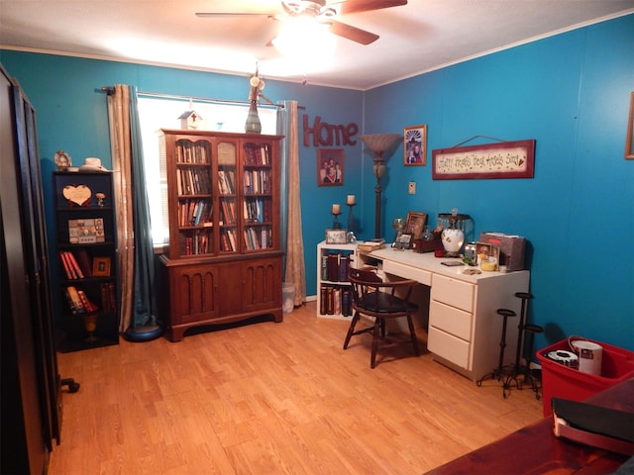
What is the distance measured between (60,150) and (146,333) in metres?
1.64

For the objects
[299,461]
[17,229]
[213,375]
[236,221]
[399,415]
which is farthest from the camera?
[236,221]

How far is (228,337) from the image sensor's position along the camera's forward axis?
3.58 metres

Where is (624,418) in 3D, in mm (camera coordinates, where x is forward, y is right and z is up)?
(938, 707, -415)

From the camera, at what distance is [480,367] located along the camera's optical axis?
282 cm

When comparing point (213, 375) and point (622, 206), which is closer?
point (622, 206)

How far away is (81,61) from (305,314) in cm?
299

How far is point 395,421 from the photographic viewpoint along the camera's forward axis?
7.78 feet

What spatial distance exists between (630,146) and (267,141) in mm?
2720

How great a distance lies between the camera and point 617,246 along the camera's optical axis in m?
2.48

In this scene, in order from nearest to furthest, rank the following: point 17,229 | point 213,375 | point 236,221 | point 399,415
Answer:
point 17,229, point 399,415, point 213,375, point 236,221

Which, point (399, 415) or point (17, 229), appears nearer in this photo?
point (17, 229)

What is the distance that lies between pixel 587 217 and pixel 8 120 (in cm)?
313

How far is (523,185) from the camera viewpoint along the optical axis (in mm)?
2977

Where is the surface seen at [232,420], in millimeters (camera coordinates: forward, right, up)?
(2371, -492, -1061)

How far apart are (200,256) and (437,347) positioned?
2104 mm

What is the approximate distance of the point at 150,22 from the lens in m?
2.61

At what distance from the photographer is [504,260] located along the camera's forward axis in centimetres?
294

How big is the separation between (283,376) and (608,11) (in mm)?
3056

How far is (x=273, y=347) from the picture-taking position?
337 centimetres

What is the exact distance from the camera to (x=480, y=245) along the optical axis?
3.05 metres

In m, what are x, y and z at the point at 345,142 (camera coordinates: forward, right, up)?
(4.56, 0.32, 1.07)

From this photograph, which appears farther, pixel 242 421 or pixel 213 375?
pixel 213 375
